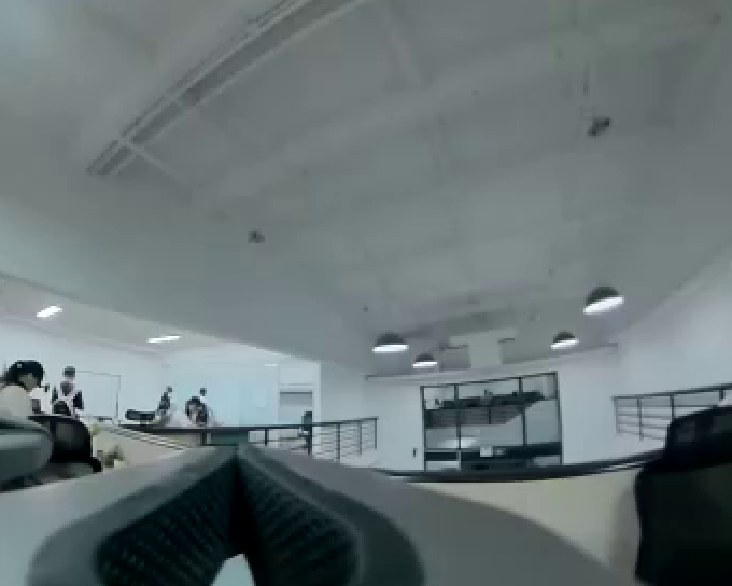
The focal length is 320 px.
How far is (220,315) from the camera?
3.65m

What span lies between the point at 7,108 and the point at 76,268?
157.2 cm

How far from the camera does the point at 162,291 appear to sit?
291.5 centimetres

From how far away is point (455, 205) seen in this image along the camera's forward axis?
4120 millimetres

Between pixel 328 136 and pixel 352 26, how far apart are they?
104.1 cm

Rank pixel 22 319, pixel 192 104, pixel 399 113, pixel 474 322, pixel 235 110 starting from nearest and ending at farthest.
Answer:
pixel 192 104 < pixel 235 110 < pixel 399 113 < pixel 22 319 < pixel 474 322

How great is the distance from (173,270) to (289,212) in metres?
1.58

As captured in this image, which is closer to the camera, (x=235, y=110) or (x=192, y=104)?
(x=192, y=104)

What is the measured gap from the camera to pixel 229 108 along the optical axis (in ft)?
7.50

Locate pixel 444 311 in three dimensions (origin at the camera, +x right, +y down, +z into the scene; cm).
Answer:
(164.2, 37.9, 714.1)

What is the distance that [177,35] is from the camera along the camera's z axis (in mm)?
1468

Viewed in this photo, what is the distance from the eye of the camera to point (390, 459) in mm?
7435

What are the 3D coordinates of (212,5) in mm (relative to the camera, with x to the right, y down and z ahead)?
(-752, -1724, 1377)

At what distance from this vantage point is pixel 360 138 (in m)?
2.91

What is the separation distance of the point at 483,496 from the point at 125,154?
3329 mm

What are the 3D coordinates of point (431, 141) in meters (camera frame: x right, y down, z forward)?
(0.686, -1.420, 3.082)

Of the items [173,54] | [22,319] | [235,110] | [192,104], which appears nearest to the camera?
[173,54]

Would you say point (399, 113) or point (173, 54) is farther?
point (399, 113)

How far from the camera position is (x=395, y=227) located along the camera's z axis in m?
4.41

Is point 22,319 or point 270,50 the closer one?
point 270,50

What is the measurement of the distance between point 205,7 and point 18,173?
6.900ft

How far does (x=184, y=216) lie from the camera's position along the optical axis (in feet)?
10.48

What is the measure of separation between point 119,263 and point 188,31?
2.17m
